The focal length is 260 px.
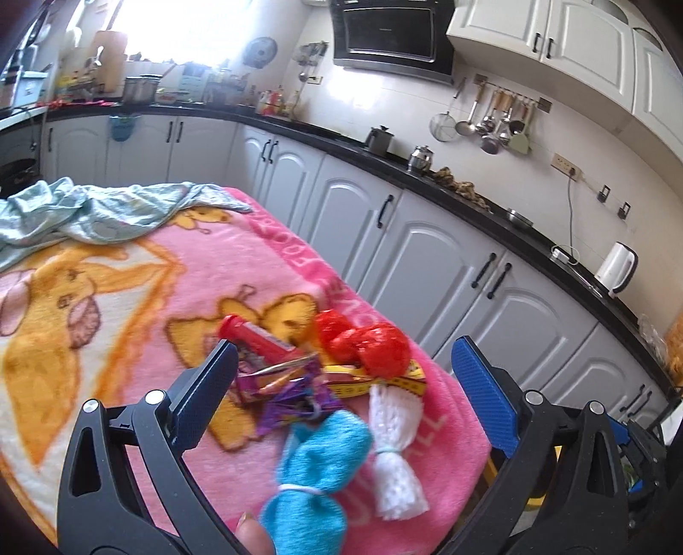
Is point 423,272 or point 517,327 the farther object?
point 423,272

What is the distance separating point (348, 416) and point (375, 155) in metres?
1.299

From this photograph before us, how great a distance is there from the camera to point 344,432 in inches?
6.81

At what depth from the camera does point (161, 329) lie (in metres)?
0.233

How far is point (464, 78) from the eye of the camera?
1.028 meters

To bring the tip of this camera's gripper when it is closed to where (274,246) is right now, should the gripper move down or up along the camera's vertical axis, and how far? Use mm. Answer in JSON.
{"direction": "up", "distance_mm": 82}

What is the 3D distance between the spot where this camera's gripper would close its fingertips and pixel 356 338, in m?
0.146

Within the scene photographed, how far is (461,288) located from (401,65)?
50.97 inches

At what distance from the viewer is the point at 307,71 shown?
5.496ft

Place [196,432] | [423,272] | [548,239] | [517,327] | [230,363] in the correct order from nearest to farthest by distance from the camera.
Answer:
[196,432], [230,363], [517,327], [423,272], [548,239]

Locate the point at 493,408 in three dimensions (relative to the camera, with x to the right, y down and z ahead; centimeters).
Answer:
(5.3, 4.8, 7.1)

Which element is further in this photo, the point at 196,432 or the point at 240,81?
the point at 240,81

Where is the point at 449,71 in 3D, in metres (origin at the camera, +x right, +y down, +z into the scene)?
(0.559, -1.036, 0.987)

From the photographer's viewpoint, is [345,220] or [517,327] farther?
[345,220]

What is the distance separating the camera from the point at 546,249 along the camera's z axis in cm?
81.5

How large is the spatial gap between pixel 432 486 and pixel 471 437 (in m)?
0.090

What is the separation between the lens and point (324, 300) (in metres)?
0.378

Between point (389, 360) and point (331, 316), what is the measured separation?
0.091m

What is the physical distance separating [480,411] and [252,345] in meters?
0.215

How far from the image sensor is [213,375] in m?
0.081

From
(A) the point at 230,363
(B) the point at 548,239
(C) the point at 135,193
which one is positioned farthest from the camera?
(B) the point at 548,239

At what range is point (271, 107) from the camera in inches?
64.35

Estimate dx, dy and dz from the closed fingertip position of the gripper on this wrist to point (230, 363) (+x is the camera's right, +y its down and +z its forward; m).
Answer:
(-0.044, 0.002, -0.036)

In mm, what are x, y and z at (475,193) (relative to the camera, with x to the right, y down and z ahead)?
(667, -387, 1146)

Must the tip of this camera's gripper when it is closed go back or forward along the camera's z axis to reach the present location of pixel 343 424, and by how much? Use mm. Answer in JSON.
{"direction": "forward", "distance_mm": 50}

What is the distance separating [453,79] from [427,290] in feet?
3.708

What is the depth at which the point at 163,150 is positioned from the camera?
3.739ft
